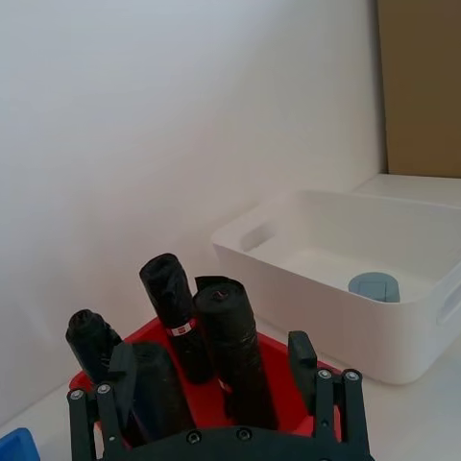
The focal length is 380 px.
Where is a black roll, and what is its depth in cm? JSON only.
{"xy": [225, 314], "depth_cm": 30.5}
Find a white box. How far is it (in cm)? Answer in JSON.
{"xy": [297, 250], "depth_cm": 63.1}
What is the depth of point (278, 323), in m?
0.483
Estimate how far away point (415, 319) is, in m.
0.325
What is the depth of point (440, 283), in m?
0.325
